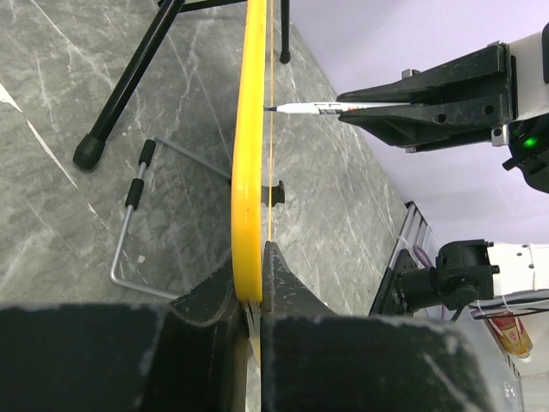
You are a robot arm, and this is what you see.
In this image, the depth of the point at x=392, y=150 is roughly 752 mm.
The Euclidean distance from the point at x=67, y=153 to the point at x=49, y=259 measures 89 mm.
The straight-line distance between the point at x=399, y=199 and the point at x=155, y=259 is 604 mm.
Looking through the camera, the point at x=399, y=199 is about 753 mm away.
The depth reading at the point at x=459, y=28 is 620 mm.
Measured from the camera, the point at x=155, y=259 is 290 mm away.
